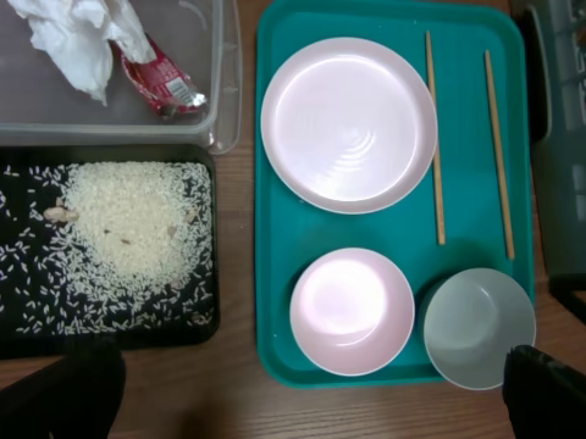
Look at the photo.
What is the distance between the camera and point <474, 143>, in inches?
It's roughly 17.3 in from the lens.

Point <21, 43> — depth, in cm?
That's 40.4 cm.

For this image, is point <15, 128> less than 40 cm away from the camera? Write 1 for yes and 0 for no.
1

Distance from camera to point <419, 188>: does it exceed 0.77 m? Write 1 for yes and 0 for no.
0

